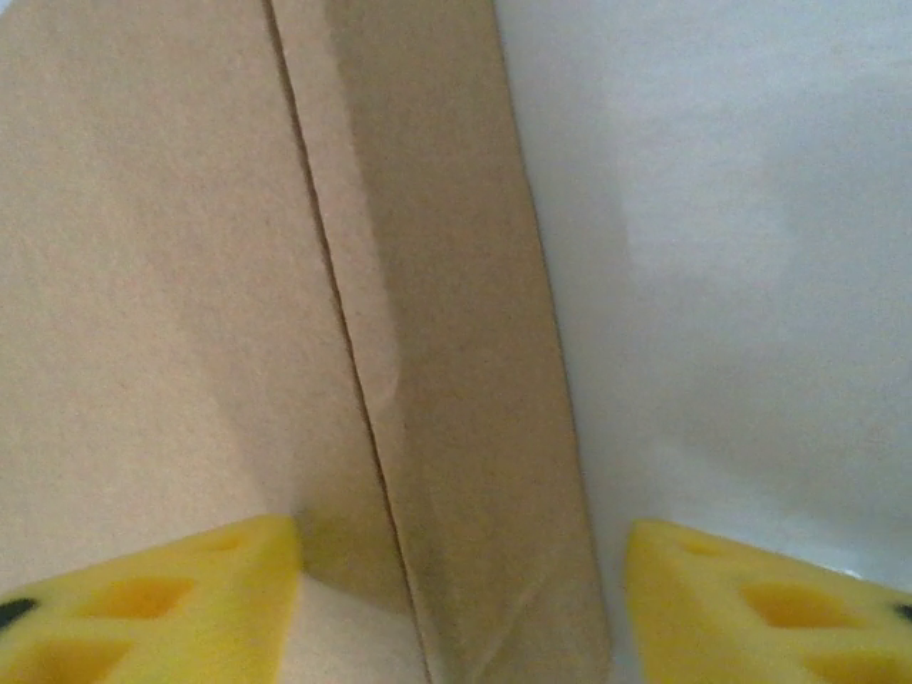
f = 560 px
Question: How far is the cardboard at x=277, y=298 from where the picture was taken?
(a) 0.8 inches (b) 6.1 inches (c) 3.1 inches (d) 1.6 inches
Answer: (c) 3.1 inches

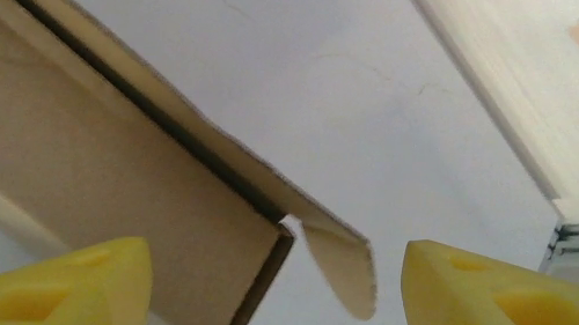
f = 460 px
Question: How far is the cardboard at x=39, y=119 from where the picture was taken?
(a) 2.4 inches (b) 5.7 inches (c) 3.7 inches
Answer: (b) 5.7 inches

